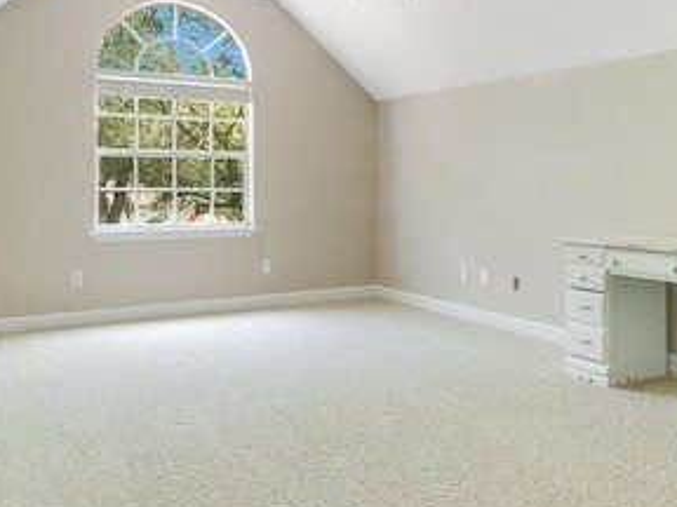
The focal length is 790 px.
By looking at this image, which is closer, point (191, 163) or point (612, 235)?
point (612, 235)

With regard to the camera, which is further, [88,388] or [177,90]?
[177,90]

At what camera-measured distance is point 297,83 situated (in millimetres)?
7369

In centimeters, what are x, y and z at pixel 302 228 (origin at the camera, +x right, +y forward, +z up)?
(-31, 749, 24)

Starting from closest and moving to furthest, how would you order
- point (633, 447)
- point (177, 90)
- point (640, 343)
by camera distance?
point (633, 447)
point (640, 343)
point (177, 90)

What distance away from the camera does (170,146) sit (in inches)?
280

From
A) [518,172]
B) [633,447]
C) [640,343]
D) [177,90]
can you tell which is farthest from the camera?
[177,90]

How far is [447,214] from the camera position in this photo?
6668mm

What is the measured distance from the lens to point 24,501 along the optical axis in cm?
313

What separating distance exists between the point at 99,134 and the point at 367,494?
15.6 feet

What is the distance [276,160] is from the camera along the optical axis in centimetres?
734

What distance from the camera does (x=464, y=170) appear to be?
643 centimetres

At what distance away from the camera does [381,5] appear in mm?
6094

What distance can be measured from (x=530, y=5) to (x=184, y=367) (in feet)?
10.3

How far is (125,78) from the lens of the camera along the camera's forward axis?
267 inches

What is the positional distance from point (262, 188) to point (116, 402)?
3231mm

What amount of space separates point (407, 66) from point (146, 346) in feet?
10.1

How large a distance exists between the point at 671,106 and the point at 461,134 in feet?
7.29

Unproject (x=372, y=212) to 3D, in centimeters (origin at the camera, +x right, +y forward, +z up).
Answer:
(36, 779, 41)

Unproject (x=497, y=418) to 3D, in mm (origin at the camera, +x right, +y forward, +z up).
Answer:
(778, 3792, -805)

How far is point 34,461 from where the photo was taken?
3573mm

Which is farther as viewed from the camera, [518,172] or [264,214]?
[264,214]

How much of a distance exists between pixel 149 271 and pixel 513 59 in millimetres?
3505
